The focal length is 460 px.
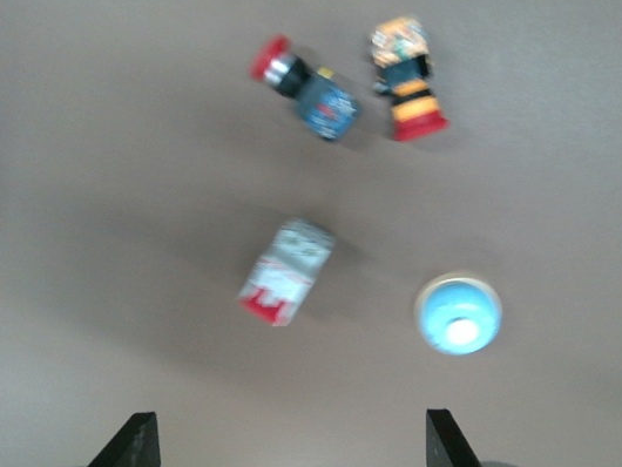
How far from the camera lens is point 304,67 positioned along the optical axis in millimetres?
320

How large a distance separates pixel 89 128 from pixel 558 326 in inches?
16.73

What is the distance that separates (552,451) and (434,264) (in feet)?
0.681

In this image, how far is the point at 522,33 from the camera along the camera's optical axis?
310 millimetres

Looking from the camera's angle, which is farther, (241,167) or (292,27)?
(241,167)

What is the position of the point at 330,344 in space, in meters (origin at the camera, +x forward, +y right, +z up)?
(0.407, 0.018, -0.101)

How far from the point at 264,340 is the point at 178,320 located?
85 mm

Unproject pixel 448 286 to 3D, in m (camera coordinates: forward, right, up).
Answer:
(0.352, 0.108, -0.042)

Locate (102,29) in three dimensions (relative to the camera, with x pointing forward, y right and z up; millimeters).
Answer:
(368, -165, 161)

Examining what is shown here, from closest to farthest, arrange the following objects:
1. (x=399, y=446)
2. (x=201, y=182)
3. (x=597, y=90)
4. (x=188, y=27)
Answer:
(x=597, y=90)
(x=188, y=27)
(x=201, y=182)
(x=399, y=446)

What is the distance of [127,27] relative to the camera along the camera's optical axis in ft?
1.193

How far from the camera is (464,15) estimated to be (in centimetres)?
31.4

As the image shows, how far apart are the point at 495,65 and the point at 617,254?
170 millimetres

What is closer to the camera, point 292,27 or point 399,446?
point 292,27

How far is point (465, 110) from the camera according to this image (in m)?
0.331

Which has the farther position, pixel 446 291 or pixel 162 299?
pixel 162 299

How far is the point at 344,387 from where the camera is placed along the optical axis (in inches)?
16.42

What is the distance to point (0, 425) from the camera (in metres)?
0.524

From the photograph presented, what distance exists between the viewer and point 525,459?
15.73 inches

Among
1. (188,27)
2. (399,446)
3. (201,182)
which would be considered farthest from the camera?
(399,446)

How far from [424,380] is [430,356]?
0.086ft

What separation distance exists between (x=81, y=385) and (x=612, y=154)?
535 millimetres

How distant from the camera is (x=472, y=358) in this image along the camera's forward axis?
383mm
